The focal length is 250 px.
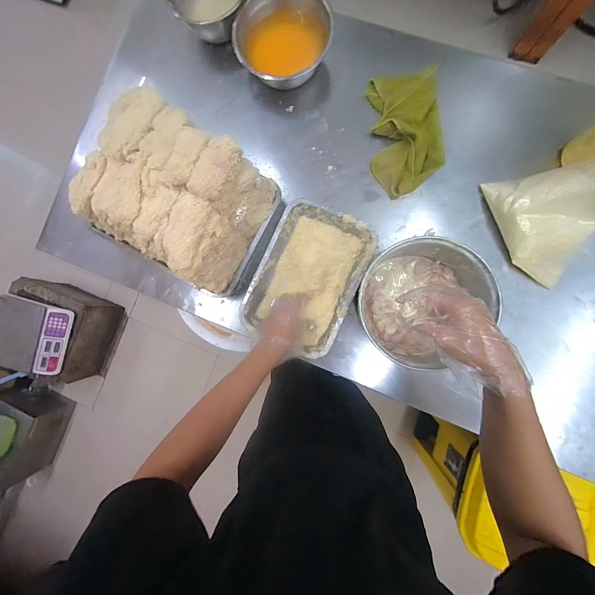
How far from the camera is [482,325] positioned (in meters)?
0.300

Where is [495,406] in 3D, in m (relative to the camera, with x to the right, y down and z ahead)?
(0.239, 0.132, 0.303)

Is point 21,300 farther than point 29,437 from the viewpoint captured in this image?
No

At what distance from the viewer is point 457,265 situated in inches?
18.90

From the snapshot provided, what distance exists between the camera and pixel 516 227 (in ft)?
1.673

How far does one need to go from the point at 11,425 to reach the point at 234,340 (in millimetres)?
1555

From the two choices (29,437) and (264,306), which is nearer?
(264,306)

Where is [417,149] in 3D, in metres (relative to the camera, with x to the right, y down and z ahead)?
(0.258, -0.319, 0.543)

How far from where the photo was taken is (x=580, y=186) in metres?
0.475

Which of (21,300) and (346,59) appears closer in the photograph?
(346,59)

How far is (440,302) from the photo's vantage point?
329 millimetres

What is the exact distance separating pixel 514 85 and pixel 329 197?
556mm

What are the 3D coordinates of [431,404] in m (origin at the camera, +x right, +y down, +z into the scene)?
(0.299, 0.237, 0.559)

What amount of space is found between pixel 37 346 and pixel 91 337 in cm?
21.3

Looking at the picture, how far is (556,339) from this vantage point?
1.748 feet

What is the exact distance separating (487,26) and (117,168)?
2.107 m

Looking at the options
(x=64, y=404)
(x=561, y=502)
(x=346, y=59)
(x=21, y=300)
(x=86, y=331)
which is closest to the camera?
(x=561, y=502)

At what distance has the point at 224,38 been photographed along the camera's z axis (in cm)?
59.5

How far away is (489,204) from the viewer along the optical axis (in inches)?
21.23

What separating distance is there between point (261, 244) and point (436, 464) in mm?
1273

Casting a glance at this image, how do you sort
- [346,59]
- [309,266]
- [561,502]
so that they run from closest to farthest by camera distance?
[561,502] → [309,266] → [346,59]

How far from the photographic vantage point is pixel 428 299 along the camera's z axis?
0.340m

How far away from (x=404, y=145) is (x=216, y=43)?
52.3cm
